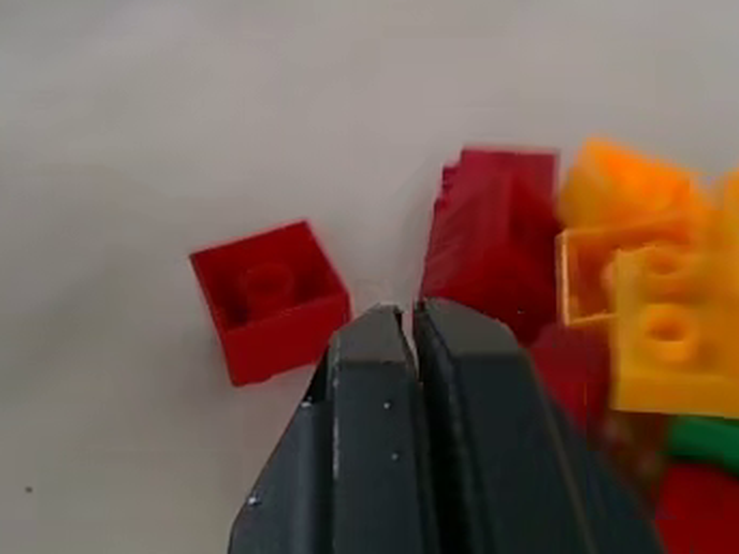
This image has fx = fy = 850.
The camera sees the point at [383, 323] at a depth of 3.5in.
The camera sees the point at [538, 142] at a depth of 9.7in.
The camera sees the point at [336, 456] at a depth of 2.6in.
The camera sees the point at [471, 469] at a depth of 2.6in.
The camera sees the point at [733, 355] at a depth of 5.0in.
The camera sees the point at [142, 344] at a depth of 7.9in.
